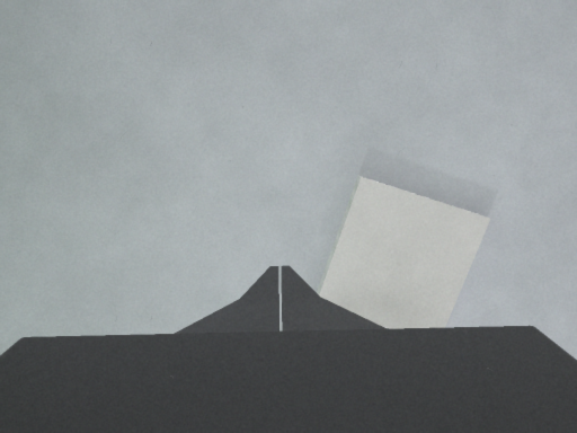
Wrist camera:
### How far does the spot at pixel x=532, y=312 lie from the point of view of this shot? No need to be exact.
291 mm

### The tile at x=400, y=256 — depth? No need to be exact.
267 mm

### Camera-to-spot at pixel x=370, y=166 range? No need to be exact.
262 mm

### Calculate the distance from the tile at x=400, y=256 to the spot at pixel x=111, y=138. No need to be exact.
183 mm

### depth of the spot at pixel x=101, y=231
No need to be exact.
258 mm

### What is the distance between the camera and the spot at pixel x=392, y=129? No need to be exact.
258 mm

### Camera distance of the spot at pixel x=62, y=208? No need to be exact.
253 mm

### How far away from the viewer does the spot at pixel x=111, y=138 sit? No need to be exact.
247 mm

